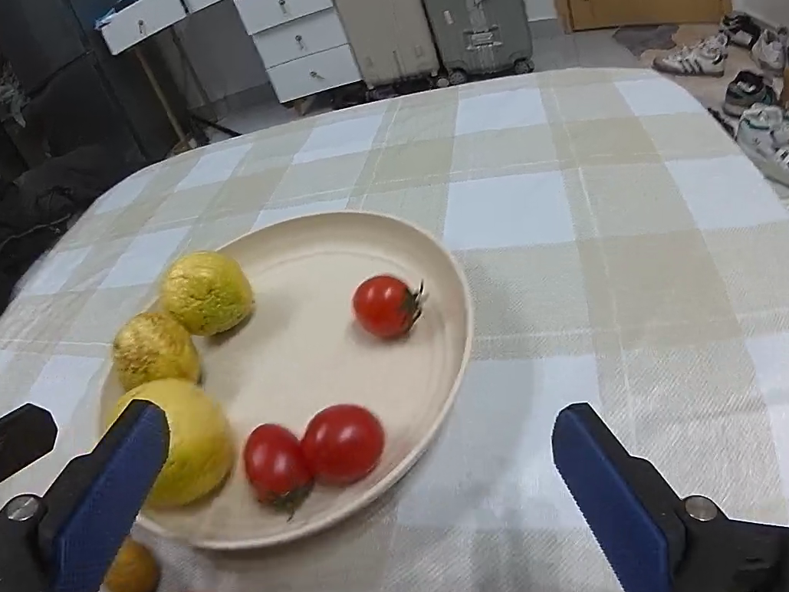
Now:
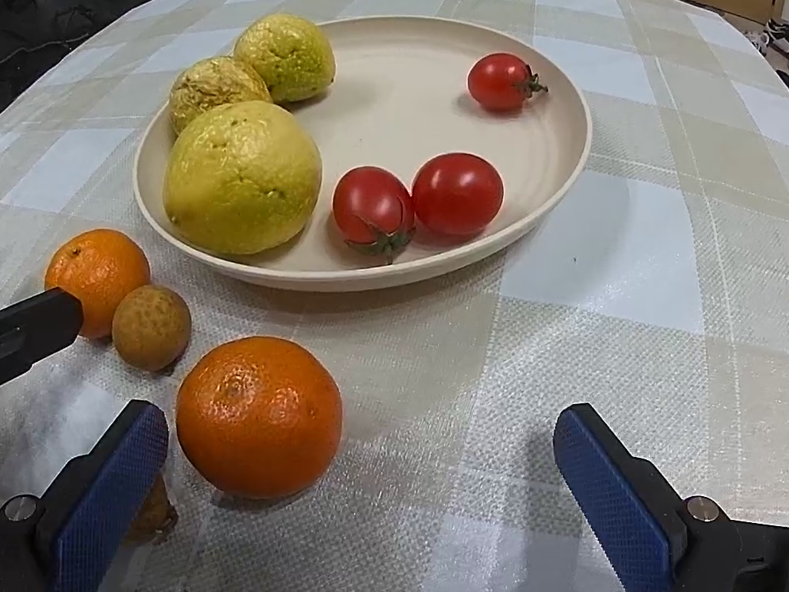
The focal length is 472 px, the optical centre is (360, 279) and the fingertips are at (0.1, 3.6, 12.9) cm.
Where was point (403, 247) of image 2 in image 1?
[304, 497]
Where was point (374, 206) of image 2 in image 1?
[272, 466]
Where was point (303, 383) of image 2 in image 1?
out of view
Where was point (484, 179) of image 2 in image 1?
[362, 429]
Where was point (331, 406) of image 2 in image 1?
out of view
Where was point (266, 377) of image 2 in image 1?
out of view
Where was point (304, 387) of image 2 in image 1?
out of view
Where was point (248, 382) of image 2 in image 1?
out of view
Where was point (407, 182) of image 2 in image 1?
[299, 438]
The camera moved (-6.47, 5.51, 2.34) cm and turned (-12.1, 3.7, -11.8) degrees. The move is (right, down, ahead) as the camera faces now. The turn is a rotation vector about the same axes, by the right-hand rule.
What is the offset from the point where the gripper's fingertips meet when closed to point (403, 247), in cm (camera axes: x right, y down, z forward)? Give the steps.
Match in image 1: (304, 497)
Lens distortion: significant, but it mostly cancels in the depth
Without the rotation = (304, 497) rotated by (12.1, -3.7, 11.8) degrees = (246, 370)
Shift in x = 246 - 403 = -157 px
Pixels from centre = 246 - 360 = -114 px
Depth = (focal length * move right - pixels from centre * move ahead) / shift = (472 * (-6.47) - (-114) * 2.34) / (-157) = (-3053.84 - (-266.76)) / (-157) = -2787.08 / (-157) = 17.8 cm
Right of the camera = (x - centre x) * depth / focal length = (403 - 360) * 17.8 / 472 = 1.6 cm
Down from the camera = (y - centre y) * depth / focal length = (247 - 279) * 17.8 / 472 = -1.2 cm
Offset = (right, down, depth) - fingertips = (1.6, -1.2, 17.8) - (0.1, 3.6, 12.9) = (1.5, -4.8, 4.9) cm
If I closed now, would that point be between the fingertips? no
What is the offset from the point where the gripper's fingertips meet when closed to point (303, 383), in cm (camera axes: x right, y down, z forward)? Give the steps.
Match in image 1: out of view, so can't triangulate
Estimated depth ≈ 11.8 cm
Right of the camera = (x - centre x) * depth / focal length = (303 - 360) * 11.8 / 472 = -1.4 cm
Down from the camera = (y - centre y) * depth / focal length = (383 - 279) * 11.8 / 472 = 2.6 cm
Offset = (right, down, depth) - fingertips = (-1.4, 2.6, 11.8) - (0.1, 3.6, 12.9) = (-1.5, -1.0, -1.1) cm
If I closed now, would that point be between the fingertips? maybe
